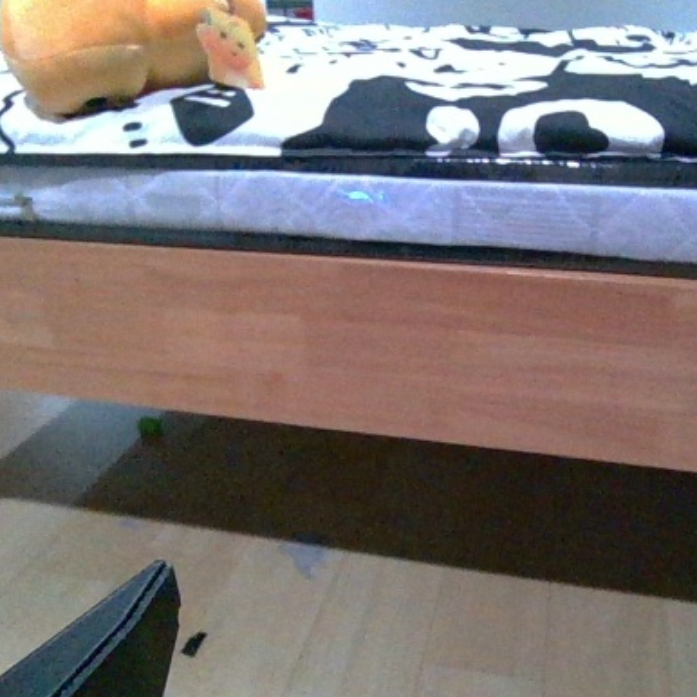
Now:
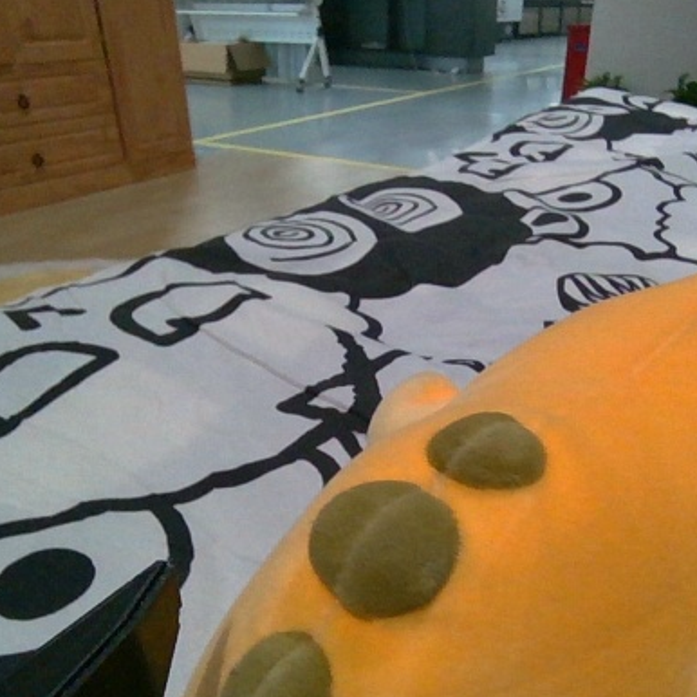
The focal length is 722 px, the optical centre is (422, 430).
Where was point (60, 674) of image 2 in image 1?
on the gripper
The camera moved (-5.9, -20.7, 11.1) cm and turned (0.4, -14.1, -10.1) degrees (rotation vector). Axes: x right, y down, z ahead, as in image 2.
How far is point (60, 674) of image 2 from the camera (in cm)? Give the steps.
Match in image 1: it moves with the camera, so can't triangulate
Estimated depth ~ 7.7 cm
